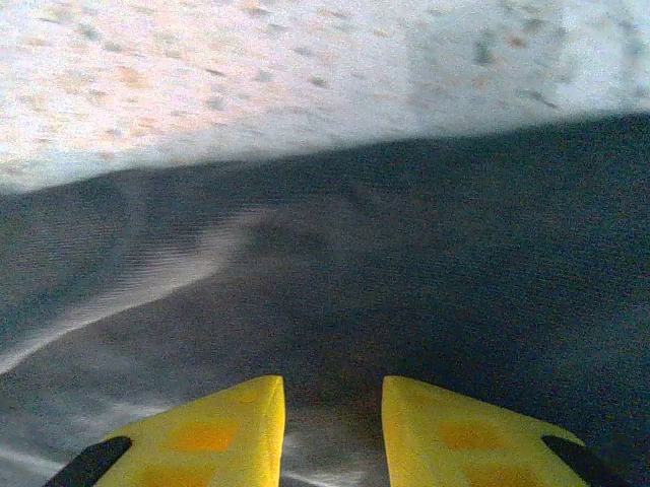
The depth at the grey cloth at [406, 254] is 90 millimetres.
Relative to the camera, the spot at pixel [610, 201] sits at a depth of 77 millimetres.
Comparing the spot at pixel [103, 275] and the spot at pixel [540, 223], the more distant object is the spot at pixel [103, 275].
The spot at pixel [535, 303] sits 84 millimetres from the camera.
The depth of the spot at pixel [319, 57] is 87 millimetres.
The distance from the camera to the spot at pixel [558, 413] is 85 millimetres.
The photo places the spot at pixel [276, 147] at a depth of 98 millimetres.
